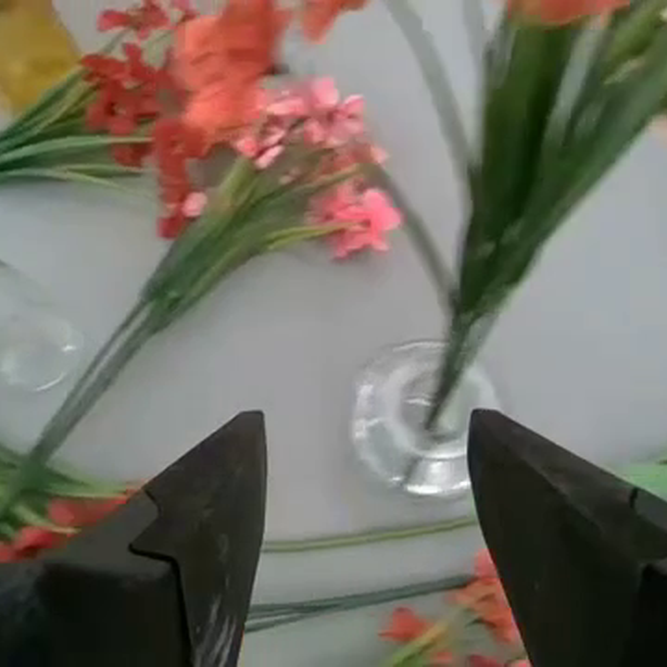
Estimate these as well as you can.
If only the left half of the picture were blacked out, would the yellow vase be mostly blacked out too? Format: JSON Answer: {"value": "yes"}
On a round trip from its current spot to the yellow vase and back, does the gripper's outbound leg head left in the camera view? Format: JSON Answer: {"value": "yes"}
